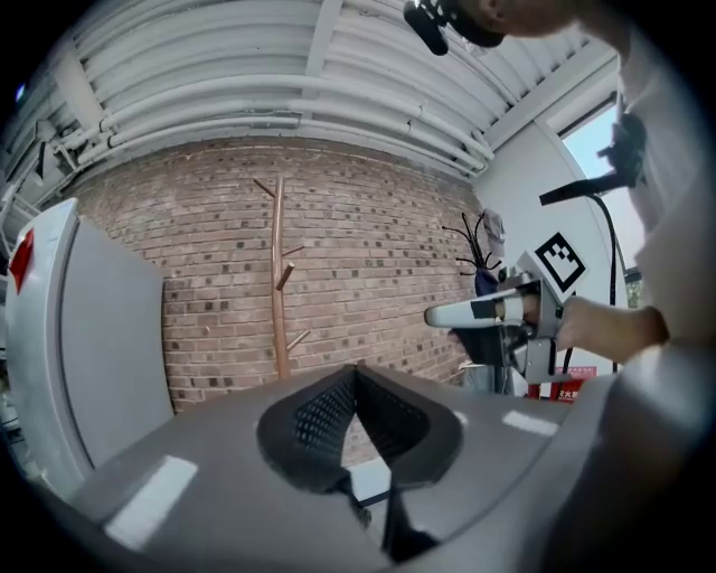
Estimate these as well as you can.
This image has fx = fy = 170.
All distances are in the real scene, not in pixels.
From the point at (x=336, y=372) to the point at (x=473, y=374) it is 1.098 metres.
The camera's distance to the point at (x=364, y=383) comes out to 0.095 metres.
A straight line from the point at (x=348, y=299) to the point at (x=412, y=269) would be 0.469 metres long.
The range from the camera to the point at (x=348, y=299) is 0.852 metres.
